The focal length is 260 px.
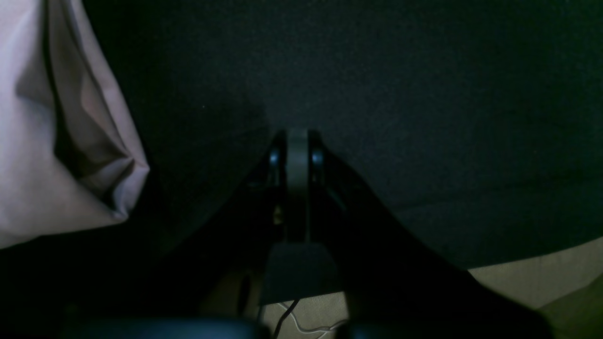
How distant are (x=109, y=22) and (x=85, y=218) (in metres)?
0.11

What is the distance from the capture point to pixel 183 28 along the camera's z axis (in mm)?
136

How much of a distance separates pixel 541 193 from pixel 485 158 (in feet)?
0.15

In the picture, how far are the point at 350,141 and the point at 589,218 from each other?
0.17 metres

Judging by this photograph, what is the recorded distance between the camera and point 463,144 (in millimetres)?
151

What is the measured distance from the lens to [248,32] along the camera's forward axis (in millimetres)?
136

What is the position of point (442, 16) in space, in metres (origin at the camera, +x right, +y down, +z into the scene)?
(0.074, -0.081, 0.135)

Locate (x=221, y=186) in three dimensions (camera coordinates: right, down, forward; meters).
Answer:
(-0.050, 0.010, 0.160)

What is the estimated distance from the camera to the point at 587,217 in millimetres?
164

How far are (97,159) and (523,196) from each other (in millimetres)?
263

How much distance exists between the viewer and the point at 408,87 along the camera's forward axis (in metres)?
0.14

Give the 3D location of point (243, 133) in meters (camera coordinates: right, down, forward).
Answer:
(-0.034, -0.021, 0.151)

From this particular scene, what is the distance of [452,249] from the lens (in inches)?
6.65

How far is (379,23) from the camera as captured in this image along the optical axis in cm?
13.5

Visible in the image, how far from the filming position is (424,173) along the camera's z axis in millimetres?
155

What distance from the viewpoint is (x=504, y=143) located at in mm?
151

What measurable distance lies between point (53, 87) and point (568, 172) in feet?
1.01

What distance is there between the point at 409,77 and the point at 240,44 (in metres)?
0.09
